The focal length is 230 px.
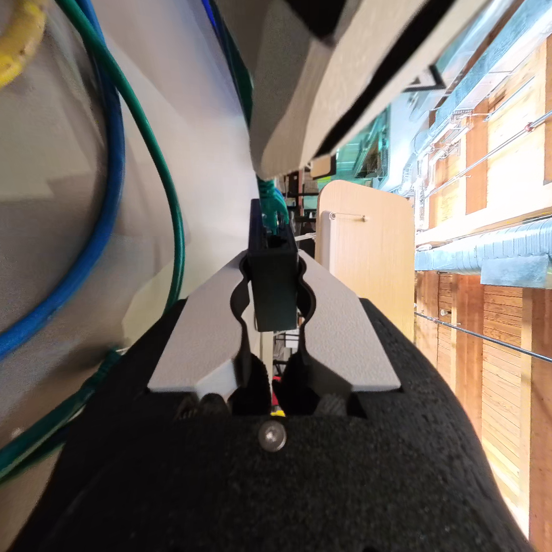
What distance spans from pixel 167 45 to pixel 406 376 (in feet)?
0.755

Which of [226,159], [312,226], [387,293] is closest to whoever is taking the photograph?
[226,159]

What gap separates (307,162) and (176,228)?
95 mm

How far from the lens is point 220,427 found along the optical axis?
0.051 metres

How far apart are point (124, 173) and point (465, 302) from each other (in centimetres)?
470.0

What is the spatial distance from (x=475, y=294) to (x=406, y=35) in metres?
4.720

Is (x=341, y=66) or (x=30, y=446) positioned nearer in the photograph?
(x=341, y=66)

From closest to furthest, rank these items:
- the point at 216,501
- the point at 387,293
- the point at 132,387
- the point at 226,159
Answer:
the point at 216,501
the point at 132,387
the point at 226,159
the point at 387,293

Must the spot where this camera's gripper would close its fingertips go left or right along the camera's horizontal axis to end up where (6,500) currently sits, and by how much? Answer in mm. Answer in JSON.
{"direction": "left", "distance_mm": 87}

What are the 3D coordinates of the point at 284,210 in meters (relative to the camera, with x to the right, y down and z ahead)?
(0.004, -0.033, 0.119)

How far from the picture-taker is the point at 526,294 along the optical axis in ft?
8.158

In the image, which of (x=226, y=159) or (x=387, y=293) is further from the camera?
(x=387, y=293)

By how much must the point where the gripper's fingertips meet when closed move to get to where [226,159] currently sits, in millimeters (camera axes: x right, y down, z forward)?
(-56, -119, 114)

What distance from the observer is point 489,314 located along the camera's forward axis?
11.470ft

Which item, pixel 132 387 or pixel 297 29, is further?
pixel 132 387

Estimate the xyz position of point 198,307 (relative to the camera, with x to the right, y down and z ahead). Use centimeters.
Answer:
(-3.0, 1.2, 8.9)

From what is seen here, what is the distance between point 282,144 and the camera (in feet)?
0.223

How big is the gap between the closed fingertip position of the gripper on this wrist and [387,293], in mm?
376

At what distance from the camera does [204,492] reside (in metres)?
0.042

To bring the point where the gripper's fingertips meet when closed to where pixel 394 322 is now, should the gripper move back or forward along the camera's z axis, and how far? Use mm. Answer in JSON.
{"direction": "forward", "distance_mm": 307}

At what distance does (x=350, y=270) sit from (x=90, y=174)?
0.388 m

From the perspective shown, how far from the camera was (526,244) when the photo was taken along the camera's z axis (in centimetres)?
197.4

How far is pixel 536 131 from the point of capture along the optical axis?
2516mm

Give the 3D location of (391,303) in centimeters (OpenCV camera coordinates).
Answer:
(22.8, 5.4, 45.8)

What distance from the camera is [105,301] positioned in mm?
112

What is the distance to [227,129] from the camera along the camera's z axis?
0.889 feet

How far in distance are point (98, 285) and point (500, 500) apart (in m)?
0.145
